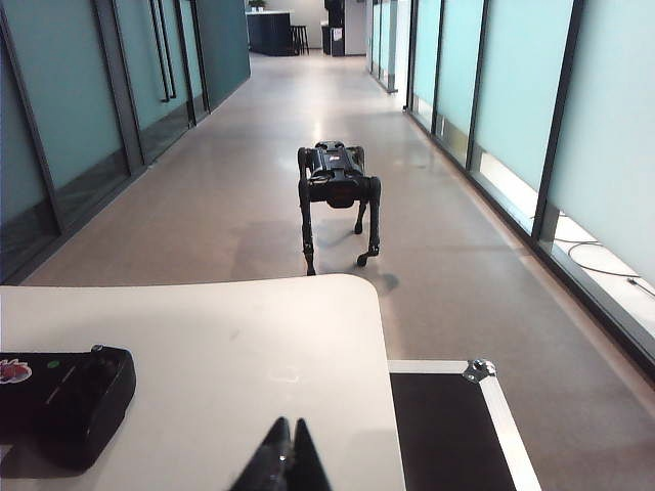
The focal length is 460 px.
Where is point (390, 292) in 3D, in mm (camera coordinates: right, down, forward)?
(230, 193, 1873)

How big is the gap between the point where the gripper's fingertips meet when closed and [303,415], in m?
0.32

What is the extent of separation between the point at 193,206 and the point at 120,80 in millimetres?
1082

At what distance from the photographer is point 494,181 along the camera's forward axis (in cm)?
290.0

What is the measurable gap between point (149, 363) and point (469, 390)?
42.4 centimetres

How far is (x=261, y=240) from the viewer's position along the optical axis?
7.623ft

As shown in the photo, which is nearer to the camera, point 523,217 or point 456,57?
point 523,217

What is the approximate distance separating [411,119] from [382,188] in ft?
7.19

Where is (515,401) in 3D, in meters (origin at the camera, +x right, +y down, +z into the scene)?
(0.521, 0.451, 1.340)

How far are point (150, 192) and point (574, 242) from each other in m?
2.46

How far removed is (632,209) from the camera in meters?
1.50

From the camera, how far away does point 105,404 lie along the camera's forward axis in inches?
14.50

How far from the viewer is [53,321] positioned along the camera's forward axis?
1.717 feet

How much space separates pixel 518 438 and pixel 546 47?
198.5cm

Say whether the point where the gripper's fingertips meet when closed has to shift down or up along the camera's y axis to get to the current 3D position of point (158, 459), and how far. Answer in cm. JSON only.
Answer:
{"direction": "down", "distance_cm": 12.9}

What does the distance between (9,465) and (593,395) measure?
1.44 metres

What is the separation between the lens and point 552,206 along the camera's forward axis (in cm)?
207.9

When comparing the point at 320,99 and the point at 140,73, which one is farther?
the point at 320,99

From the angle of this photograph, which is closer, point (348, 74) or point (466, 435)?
point (466, 435)

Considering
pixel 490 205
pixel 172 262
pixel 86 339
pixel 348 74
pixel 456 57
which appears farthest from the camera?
pixel 348 74

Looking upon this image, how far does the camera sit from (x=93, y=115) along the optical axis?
2.71 meters

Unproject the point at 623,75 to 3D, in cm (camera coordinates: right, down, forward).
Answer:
(95.1, -55.4, 152.9)

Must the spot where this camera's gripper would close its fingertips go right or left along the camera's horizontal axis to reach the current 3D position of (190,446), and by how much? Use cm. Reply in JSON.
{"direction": "left", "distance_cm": 10.4}

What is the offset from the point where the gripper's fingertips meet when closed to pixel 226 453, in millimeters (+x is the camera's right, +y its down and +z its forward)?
(-74, 126, 267)

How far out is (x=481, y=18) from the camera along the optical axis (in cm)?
281.4

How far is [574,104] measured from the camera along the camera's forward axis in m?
1.83

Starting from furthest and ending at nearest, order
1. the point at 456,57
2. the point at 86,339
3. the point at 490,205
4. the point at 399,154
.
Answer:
the point at 399,154
the point at 456,57
the point at 490,205
the point at 86,339
